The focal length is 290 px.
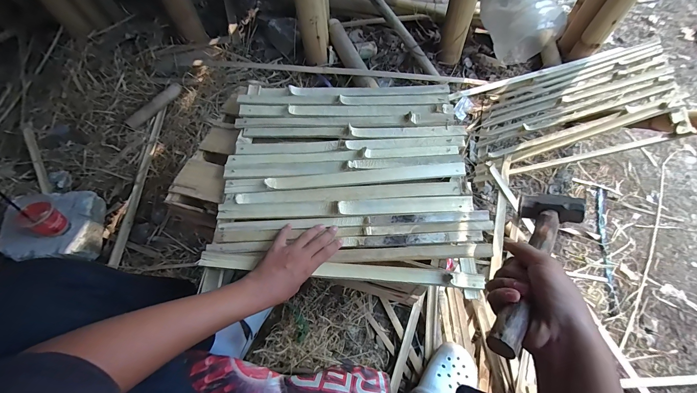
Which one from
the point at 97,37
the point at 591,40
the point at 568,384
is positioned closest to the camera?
the point at 568,384

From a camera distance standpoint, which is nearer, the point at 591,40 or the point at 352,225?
the point at 352,225

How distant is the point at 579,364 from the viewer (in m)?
0.25

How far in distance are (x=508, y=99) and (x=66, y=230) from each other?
1.49m

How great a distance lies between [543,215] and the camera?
0.41 m

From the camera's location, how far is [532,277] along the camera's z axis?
11.94 inches

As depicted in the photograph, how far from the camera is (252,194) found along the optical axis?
596 mm

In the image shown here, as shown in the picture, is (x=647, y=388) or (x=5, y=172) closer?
(x=647, y=388)

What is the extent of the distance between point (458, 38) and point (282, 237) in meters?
1.07

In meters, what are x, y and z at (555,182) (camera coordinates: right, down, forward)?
(0.713, -0.047, 1.012)

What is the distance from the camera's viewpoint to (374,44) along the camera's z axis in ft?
4.12

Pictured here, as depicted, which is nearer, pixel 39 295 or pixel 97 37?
pixel 39 295

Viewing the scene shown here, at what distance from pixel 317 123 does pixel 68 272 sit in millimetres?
489

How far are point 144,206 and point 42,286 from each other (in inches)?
24.80

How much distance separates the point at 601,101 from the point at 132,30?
162.0 centimetres

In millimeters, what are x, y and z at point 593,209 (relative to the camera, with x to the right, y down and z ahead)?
(817, 42, 983)

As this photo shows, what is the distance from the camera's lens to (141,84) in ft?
3.71

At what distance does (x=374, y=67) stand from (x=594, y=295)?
1.08 meters

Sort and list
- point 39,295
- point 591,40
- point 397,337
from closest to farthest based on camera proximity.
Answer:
1. point 39,295
2. point 397,337
3. point 591,40

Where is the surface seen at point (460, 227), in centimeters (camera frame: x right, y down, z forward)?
(21.2, 6.0, 55.7)

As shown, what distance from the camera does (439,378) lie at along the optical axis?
67.3cm

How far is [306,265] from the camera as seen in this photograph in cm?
49.7

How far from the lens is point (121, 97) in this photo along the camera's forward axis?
1103 millimetres
